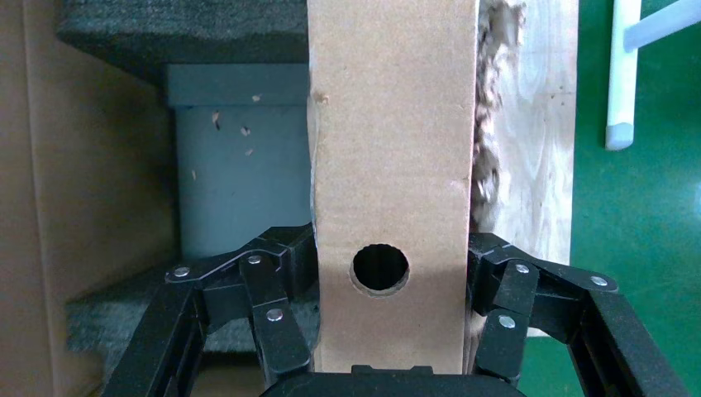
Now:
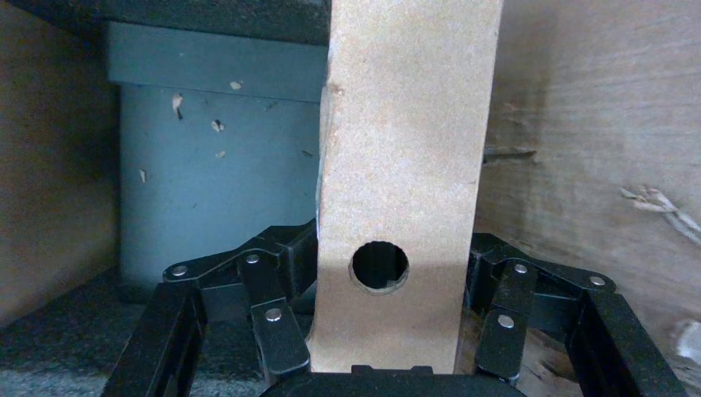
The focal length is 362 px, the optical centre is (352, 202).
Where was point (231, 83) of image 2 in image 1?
[253, 97]
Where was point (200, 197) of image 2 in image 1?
[236, 187]
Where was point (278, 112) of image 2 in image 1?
[290, 117]
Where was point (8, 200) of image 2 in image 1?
[106, 195]
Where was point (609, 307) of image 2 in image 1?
on the gripper
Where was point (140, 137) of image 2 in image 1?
[190, 146]
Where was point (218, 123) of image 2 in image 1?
[246, 129]
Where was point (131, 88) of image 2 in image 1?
[183, 110]
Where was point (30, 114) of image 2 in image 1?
[117, 134]
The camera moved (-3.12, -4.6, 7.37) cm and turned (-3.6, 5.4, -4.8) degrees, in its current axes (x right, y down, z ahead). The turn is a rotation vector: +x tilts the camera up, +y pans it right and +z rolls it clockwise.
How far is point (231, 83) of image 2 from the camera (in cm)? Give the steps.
Match in image 1: (253, 97)
Lens distortion: small
Without the rotation = (253, 97) rotated by (3.6, -5.4, 4.8) degrees = (223, 58)
Shift in y = 58 - 83 = -25 px
Pixels from centre = 58 - 202 = -144 px
Depth = (focal length * move down - pixels from centre * move ahead) / shift = (362 * (-4.6) - (-144) * 7.37) / (-25) = (-1665.2 - (-1061.28)) / (-25) = -603.92 / (-25) = 24.2 cm
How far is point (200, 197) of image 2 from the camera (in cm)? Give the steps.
Match in image 1: (236, 187)
Lens distortion: small
Without the rotation = (236, 187) rotated by (3.6, -5.4, 4.8) degrees = (199, 152)
Shift in y = 152 - 197 = -45 px
Pixels from centre = 152 - 202 = -50 px
Depth = (focal length * move down - pixels from centre * move ahead) / shift = (362 * (-4.6) - (-50) * 7.37) / (-45) = (-1665.2 - (-368.5)) / (-45) = -1296.7 / (-45) = 28.8 cm
